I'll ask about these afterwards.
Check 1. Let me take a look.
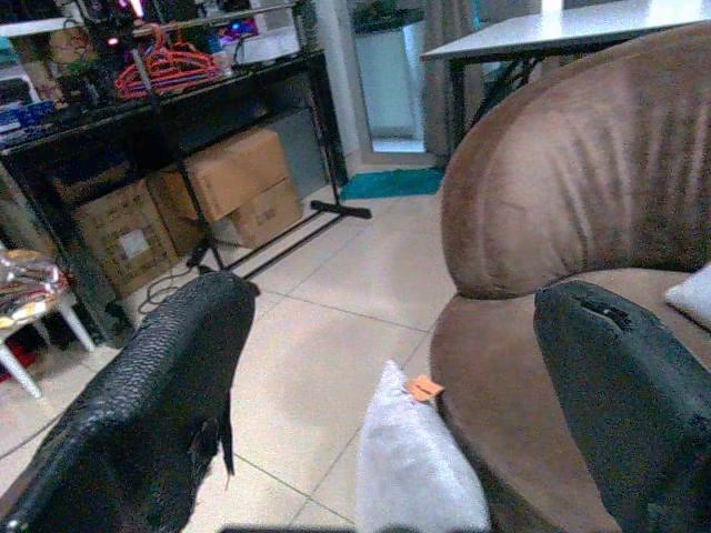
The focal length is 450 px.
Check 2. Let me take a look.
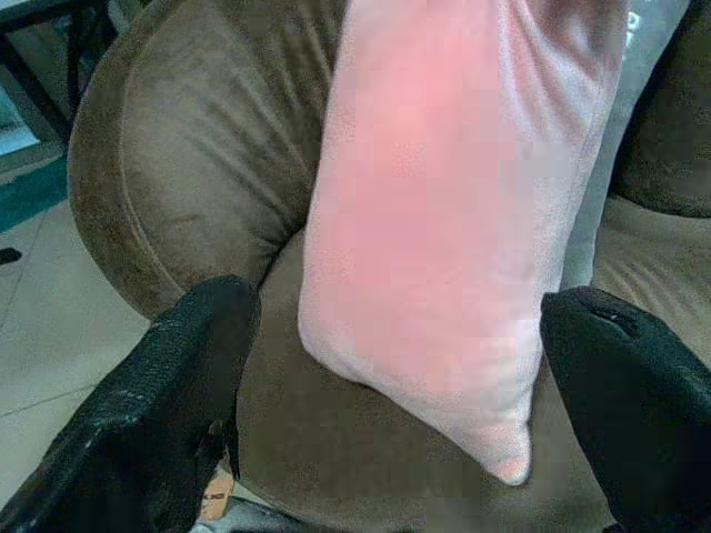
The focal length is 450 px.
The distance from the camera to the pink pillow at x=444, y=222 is 34.2 cm.
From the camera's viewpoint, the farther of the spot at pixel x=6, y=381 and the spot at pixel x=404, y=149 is the spot at pixel x=6, y=381.
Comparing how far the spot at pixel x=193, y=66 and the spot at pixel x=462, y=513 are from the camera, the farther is the spot at pixel x=193, y=66.
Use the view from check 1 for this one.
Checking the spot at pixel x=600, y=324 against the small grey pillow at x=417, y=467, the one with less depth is the spot at pixel x=600, y=324.
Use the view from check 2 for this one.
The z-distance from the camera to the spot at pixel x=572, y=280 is 47.9 cm.
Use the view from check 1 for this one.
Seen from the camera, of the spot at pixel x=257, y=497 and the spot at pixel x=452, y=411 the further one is the spot at pixel x=257, y=497.
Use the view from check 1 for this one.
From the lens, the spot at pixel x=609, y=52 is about 75.8 cm away.
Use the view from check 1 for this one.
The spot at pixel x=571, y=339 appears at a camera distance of 8.4 cm.
